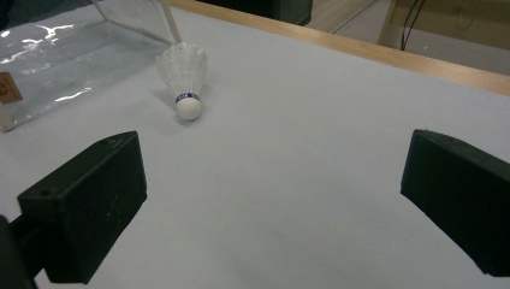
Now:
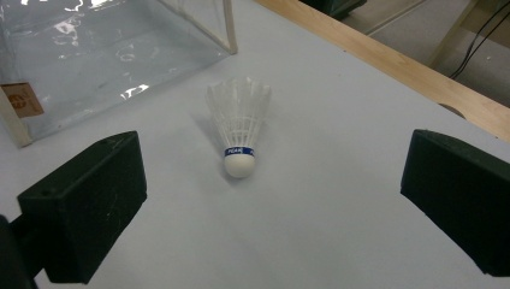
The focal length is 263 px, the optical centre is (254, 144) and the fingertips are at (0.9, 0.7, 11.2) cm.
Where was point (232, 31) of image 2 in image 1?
[174, 27]
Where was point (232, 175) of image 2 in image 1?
[184, 117]
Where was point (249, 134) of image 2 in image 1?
[192, 83]
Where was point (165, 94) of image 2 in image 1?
[126, 81]
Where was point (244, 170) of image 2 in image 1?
[192, 110]
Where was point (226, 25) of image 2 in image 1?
[168, 23]
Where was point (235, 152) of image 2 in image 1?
[182, 97]
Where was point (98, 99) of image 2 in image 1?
[69, 92]
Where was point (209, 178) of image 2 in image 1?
[167, 126]
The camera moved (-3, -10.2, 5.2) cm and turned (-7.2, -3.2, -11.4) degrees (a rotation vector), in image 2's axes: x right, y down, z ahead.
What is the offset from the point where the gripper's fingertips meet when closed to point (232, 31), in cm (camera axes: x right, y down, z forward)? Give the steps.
Match in image 1: (174, 27)
Lens distortion: small
With the camera's turn undone = (174, 27) rotated by (7.2, 3.2, 11.4) degrees = (214, -26)
Shift in y = -26 - 31 = -57 px
Pixels from centre = -26 - 144 = -170 px
Depth = (focal length * move down - pixels from centre * move ahead) / shift = (263 * (-10.2) - (-170) * 5.2) / (-57) = (-2682.6 - (-884)) / (-57) = -1798.6 / (-57) = 31.6 cm
Right of the camera = (x - centre x) * depth / focal length = (232 - 254) * 31.6 / 263 = -2.6 cm
Down from the camera = (y - centre y) * depth / focal length = (31 - 144) * 31.6 / 263 = -13.6 cm
From the fingertips = (right, down, depth) - fingertips = (-2.6, -13.6, 31.6) - (0.9, 0.7, 11.2) = (-3.5, -14.3, 20.4) cm
Would the fingertips close on that exact spot? no
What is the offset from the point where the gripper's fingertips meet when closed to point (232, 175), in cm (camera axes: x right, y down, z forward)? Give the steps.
Match in image 1: (184, 117)
Lens distortion: small
With the camera's turn undone = (184, 117) rotated by (7.2, 3.2, 11.4) degrees = (208, 72)
Shift in y = 72 - 175 = -103 px
Pixels from centre = 72 - 144 = -72 px
Depth = (focal length * move down - pixels from centre * move ahead) / shift = (263 * (-10.2) - (-72) * 5.2) / (-103) = (-2682.6 - (-374.4)) / (-103) = -2308.2 / (-103) = 22.4 cm
Right of the camera = (x - centre x) * depth / focal length = (232 - 254) * 22.4 / 263 = -1.9 cm
Down from the camera = (y - centre y) * depth / focal length = (175 - 144) * 22.4 / 263 = 2.6 cm
From the fingertips = (right, down, depth) - fingertips = (-1.9, 2.6, 22.4) - (0.9, 0.7, 11.2) = (-2.8, 1.9, 11.2) cm
Would the fingertips close on that exact spot? no
